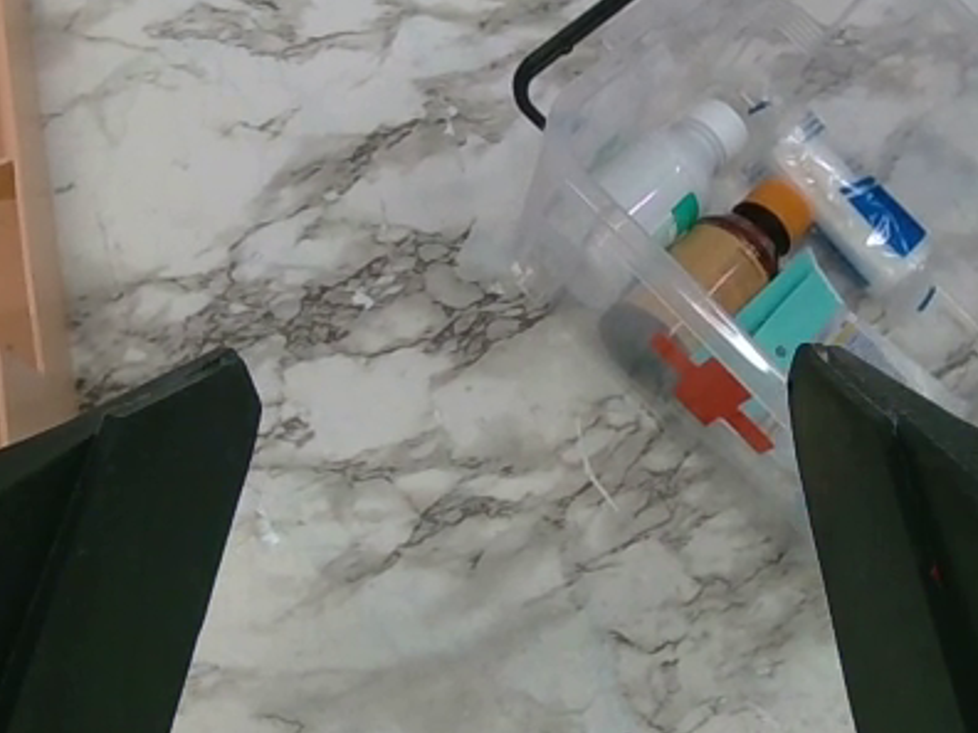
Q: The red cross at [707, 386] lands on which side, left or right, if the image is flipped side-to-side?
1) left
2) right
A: 1) left
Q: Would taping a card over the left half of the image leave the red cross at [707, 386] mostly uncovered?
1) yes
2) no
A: 1) yes
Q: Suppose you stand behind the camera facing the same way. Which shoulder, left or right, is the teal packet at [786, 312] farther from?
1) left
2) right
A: 1) left
